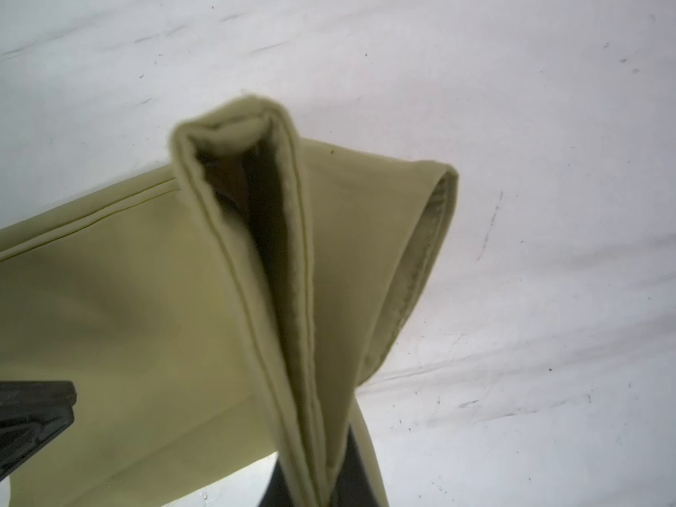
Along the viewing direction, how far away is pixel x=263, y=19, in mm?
242 mm.
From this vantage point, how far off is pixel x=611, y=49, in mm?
263 mm, roughly.
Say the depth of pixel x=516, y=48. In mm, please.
Somewhere near 257 mm.
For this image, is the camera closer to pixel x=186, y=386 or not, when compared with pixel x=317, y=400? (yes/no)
no
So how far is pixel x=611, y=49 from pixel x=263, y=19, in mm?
About 302 mm.
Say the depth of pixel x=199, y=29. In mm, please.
That's 237 mm.
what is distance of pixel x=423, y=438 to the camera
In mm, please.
The camera is 229 mm from pixel x=423, y=438.
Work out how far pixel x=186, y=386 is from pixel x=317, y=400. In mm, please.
~185 mm
